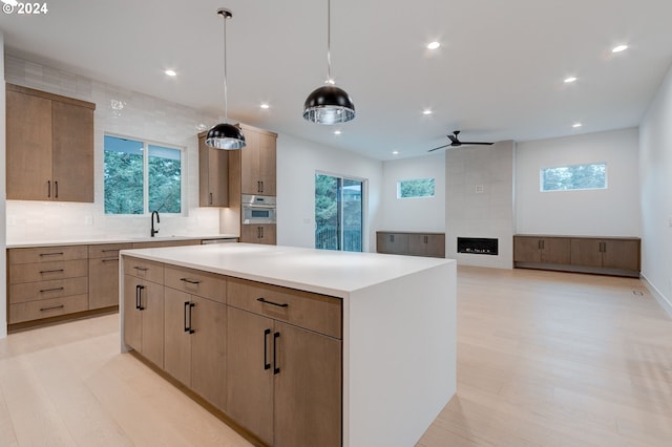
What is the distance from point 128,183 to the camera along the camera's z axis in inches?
181

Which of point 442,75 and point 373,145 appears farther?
point 373,145

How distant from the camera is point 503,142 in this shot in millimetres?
7562

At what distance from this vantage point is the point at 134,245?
4051mm

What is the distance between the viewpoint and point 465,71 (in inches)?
155

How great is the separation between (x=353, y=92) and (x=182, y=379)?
3993 millimetres

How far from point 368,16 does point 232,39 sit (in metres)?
1.36

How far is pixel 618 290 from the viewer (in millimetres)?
5227

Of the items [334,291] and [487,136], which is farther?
[487,136]

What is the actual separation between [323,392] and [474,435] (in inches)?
39.6

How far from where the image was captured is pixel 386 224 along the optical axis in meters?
10.0

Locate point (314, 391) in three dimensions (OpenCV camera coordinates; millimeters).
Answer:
(-89, 695, 1335)

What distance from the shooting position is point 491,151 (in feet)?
25.3

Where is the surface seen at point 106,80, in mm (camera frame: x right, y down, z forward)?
(-2950, -1843, 4164)

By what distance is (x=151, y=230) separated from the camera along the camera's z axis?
184 inches

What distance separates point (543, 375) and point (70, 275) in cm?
468

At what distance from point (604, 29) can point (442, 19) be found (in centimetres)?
157

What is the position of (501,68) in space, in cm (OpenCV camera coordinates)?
(197, -184, 385)

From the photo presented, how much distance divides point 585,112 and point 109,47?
6844 mm

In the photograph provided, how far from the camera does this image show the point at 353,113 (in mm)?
2227

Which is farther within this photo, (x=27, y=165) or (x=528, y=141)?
(x=528, y=141)

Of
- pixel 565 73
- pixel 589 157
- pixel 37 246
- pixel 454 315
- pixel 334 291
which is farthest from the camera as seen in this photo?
pixel 589 157

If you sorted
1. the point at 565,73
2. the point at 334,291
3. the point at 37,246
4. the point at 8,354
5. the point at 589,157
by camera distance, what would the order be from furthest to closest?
the point at 589,157, the point at 565,73, the point at 37,246, the point at 8,354, the point at 334,291
